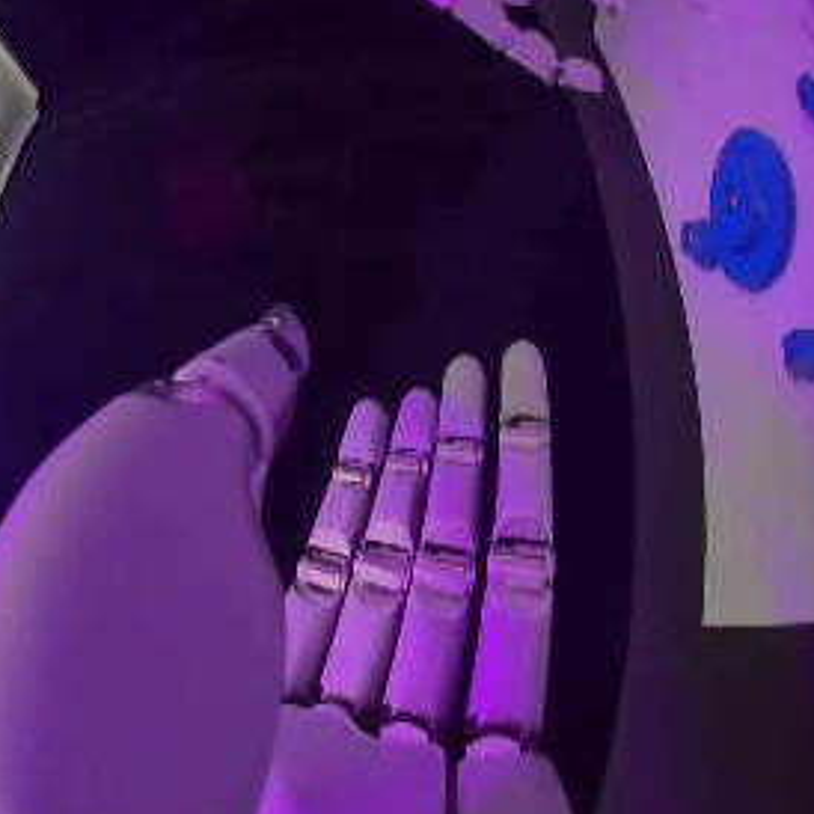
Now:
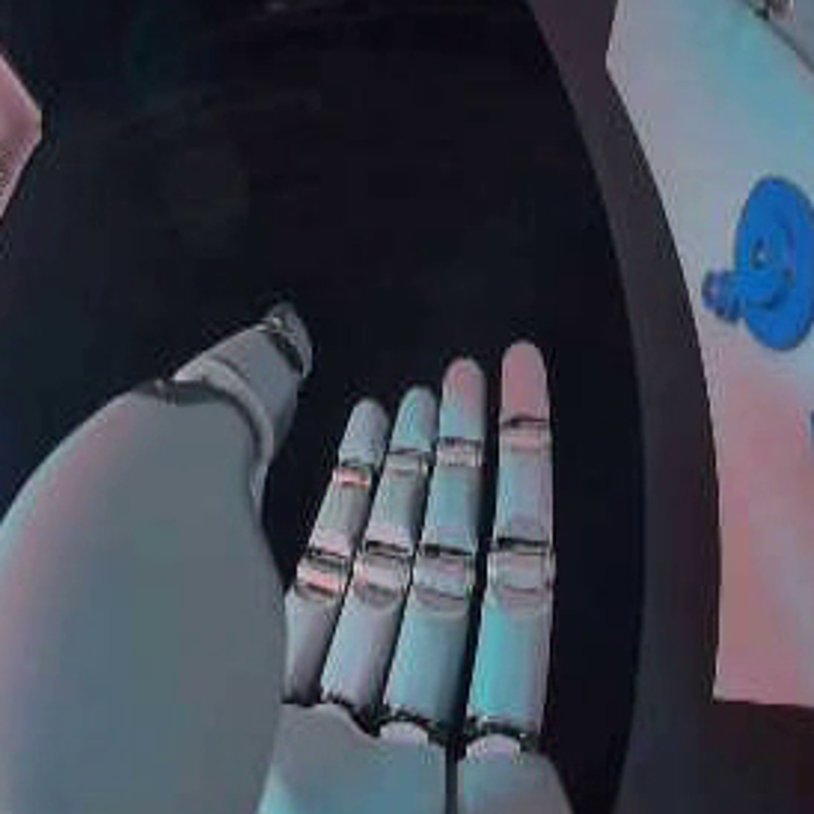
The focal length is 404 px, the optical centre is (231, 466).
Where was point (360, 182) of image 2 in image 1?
[357, 160]
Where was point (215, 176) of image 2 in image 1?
[213, 155]
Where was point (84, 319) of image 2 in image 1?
[85, 297]
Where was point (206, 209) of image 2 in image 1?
[205, 187]
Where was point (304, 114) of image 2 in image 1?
[302, 93]
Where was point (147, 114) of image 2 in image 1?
[145, 94]
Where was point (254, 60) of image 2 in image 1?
[251, 40]
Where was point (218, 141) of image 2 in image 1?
[216, 120]
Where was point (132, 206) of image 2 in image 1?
[131, 185]
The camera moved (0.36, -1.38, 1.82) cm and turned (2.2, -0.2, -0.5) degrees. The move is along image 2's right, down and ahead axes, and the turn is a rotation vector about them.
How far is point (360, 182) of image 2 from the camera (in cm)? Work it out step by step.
Same point in image 1: (357, 160)
Lens distortion: too large to triangulate
Depth: about 79.4 cm
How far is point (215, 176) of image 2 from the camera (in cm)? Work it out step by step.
Same point in image 1: (213, 155)
Lens distortion: too large to triangulate
Depth: about 96.8 cm
